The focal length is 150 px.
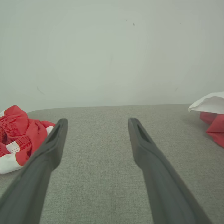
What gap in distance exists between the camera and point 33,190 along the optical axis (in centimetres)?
5.9

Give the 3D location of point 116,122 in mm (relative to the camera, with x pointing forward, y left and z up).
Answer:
(388, -13, -26)

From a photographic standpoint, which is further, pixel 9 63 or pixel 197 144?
pixel 9 63

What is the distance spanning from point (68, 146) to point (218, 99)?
0.308 meters

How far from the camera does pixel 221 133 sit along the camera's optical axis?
30.3 centimetres

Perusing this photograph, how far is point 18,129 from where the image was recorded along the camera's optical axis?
0.324 meters

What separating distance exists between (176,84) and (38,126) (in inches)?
21.80

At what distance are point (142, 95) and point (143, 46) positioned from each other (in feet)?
0.634

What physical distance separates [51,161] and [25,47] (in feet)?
2.176

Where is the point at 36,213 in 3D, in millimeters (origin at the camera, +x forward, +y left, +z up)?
(60, 33, -45)

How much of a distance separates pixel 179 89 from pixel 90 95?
0.375 meters

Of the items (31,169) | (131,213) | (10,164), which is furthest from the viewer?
(10,164)

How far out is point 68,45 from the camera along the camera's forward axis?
23.12 inches

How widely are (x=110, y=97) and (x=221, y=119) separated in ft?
1.425

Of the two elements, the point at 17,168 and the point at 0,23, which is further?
the point at 0,23

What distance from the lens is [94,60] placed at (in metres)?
0.610

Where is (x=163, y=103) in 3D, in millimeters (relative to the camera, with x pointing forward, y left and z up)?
(681, -223, 35)

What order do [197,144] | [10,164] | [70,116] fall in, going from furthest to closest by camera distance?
1. [70,116]
2. [197,144]
3. [10,164]

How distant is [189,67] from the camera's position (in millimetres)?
624

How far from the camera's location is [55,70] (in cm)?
62.4

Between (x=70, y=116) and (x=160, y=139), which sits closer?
(x=160, y=139)

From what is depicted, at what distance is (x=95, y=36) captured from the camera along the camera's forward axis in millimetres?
577

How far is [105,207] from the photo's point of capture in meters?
0.199
